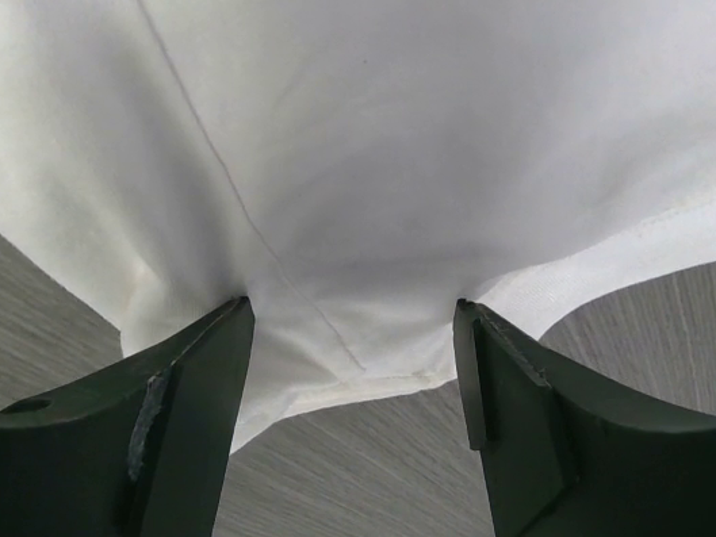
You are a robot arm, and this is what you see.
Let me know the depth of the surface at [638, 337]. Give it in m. 0.209m
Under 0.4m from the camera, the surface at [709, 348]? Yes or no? yes
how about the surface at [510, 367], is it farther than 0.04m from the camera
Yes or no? yes
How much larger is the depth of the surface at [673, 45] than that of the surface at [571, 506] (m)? 0.049m
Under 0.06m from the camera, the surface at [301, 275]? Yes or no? no
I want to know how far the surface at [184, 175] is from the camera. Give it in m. 0.119m
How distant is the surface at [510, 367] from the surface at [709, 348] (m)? 0.176m
